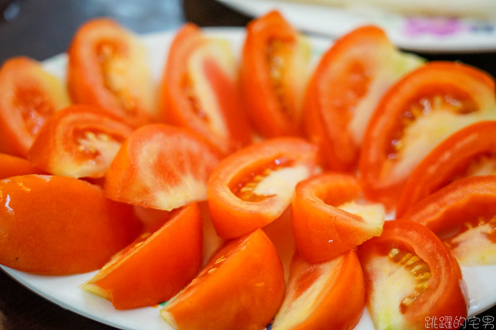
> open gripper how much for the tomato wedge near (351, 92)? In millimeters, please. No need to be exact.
30 millimeters
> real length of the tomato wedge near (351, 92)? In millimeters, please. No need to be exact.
60 millimeters
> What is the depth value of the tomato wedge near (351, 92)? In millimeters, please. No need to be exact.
267 millimeters
